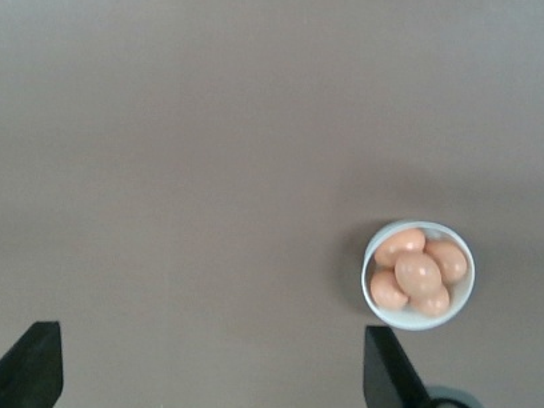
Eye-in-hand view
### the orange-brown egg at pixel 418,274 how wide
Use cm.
4.4

